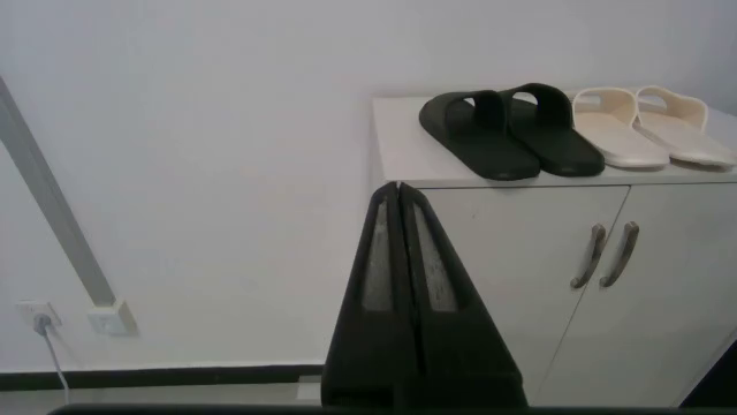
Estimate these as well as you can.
Query: Estimate how far the spot at pixel 577,280 lies from the spot at pixel 534,306 in the physical scene. Answer in mm. Roughly is fine. Format: JSON
Result: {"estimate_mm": 63}
Query: Estimate the real-world distance between the spot at pixel 206,90 and the spot at pixel 131,172. Answer in mm. Roughly is fine. Format: JSON
Result: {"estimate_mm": 216}
Query: Now determine: the spot at pixel 613,266 or the spot at pixel 197,176, which is farther from the camera? Format: JSON
Result: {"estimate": "spot at pixel 197,176"}
Query: Which is closer to where the photo was taken from, the spot at pixel 131,172 or the spot at pixel 577,280? Format: JSON
Result: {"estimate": "spot at pixel 577,280"}
